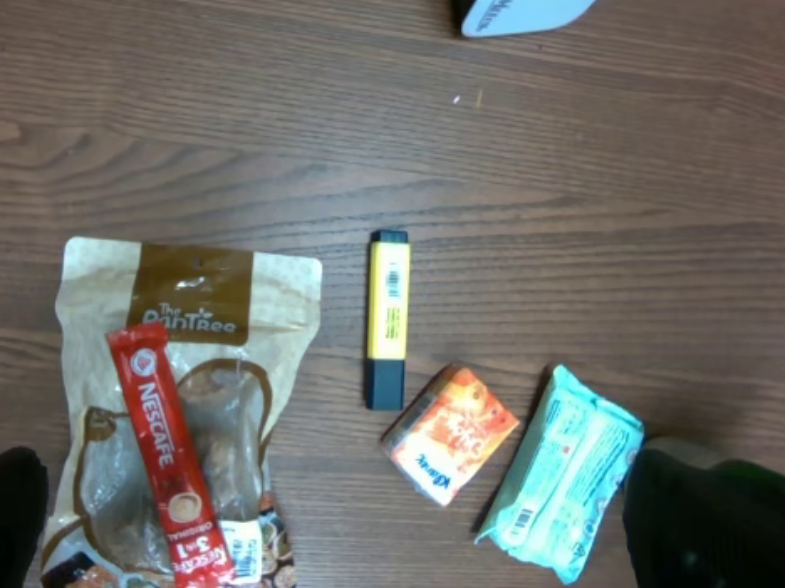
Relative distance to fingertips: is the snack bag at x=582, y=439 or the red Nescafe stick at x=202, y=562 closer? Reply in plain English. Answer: Relative to the fingertips, the closer of the snack bag at x=582, y=439 and the red Nescafe stick at x=202, y=562 is the red Nescafe stick.
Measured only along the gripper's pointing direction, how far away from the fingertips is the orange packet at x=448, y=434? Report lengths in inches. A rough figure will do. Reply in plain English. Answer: The approach-axis offset between the TCP and the orange packet at x=448, y=434 is 8 inches.
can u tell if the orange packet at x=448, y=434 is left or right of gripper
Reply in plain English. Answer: Aligning the TCP with the orange packet at x=448, y=434 requires a shift to the right.
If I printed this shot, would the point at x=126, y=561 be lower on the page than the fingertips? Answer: Yes.
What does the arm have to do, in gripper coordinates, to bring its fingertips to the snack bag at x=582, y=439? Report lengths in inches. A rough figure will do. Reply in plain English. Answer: Measured from the fingertips in gripper coordinates, the snack bag at x=582, y=439 lies 7 inches to the right, 7 inches down and 8 inches forward.
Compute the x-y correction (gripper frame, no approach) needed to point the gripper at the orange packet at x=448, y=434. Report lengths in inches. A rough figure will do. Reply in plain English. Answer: To line the gripper up with the orange packet at x=448, y=434 in its own frame, it should move 3 inches to the right and 6 inches down.
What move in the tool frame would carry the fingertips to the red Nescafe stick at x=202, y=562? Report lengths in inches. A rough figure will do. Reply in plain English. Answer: In the gripper's own frame, the offset from the fingertips to the red Nescafe stick at x=202, y=562 is 3 inches to the left, 8 inches down and 5 inches forward.
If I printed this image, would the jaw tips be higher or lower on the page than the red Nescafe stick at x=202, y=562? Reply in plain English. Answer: In the image, the jaw tips appear higher than the red Nescafe stick at x=202, y=562.
